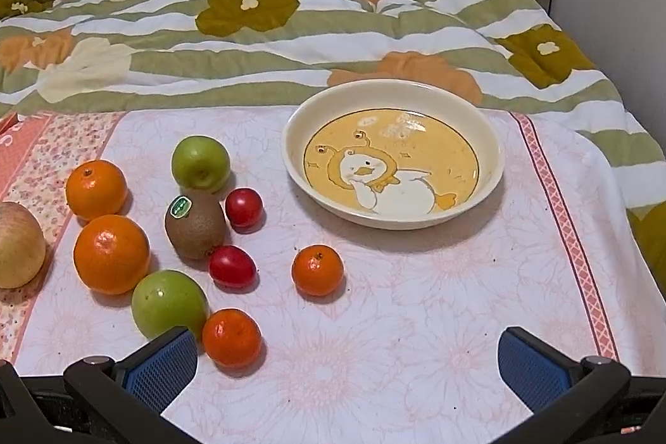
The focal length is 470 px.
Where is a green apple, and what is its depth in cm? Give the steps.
Pixel: (201, 165)
Edges: (171, 158), (230, 167)
Size in the image = sqrt((230 - 171)^2 + (167 - 158)^2) = 60 px
Real size: about 5.3 cm
Distance from the camera = focal length * real size / size in the image = 470 * 5.3 / 60 = 41.5 cm
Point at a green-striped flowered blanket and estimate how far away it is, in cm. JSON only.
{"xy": [141, 39], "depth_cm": 97.4}
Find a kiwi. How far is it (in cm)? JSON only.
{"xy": [194, 220], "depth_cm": 34.7}
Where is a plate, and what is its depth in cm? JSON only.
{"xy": [391, 154], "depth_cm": 44.4}
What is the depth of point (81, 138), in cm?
48.0
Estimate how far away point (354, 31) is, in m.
0.93
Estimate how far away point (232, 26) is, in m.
0.99
